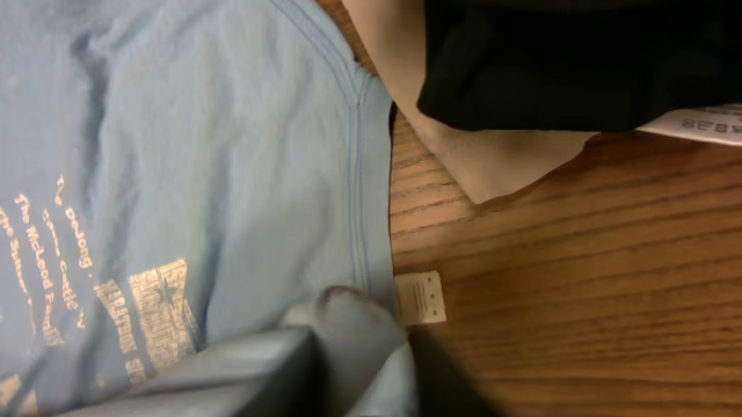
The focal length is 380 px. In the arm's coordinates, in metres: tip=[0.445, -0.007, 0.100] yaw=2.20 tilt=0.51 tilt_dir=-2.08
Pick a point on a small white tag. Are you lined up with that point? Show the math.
Small white tag: pixel (419, 285)
Spot straight below the gripper: (414, 279)
Error right in the picture ≈ 0.003 m
Error up in the picture ≈ -0.003 m
Picture right, in the arm's axes = (cos(yaw), sin(yaw)) = (cos(2.20), sin(2.20)) = (-0.589, 0.808)
Picture up, in the arm's axes = (-sin(yaw), cos(yaw)) = (-0.808, -0.589)
Move = error right × picture right + error up × picture up = 0.003 × (-0.589, 0.808) + (-0.003) × (-0.808, -0.589) = (0.001, 0.004) m
Goal = tip + move = (0.445, -0.007) + (0.001, 0.004) = (0.446, -0.003) m
Distance to move = √(0.001² + 0.004²) = 0.004 m
Lined up (within 0.02 m)? 0.004 < 0.02, so yes
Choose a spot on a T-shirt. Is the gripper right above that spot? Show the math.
T-shirt: pixel (194, 109)
Spot straight below the gripper: (414, 279)
Error right in the picture ≈ -0.140 m
Error up in the picture ≈ 0.100 m
Picture right, in the arm's axes = (cos(yaw), sin(yaw)) = (cos(2.20), sin(2.20)) = (-0.589, 0.808)
Picture up, in the arm's axes = (-sin(yaw), cos(yaw)) = (-0.808, -0.589)
Move = error right × picture right + error up × picture up = -0.140 × (-0.589, 0.808) + 0.100 × (-0.808, -0.589) = (0.002, -0.172) m
Goal = tip + move = (0.445, -0.007) + (0.002, -0.172) = (0.447, -0.179) m
Distance to move = √(0.002² + (-0.172)²) = 0.172 m
Lined up (within 0.02 m)? 0.172 ≥ 0.02, so no
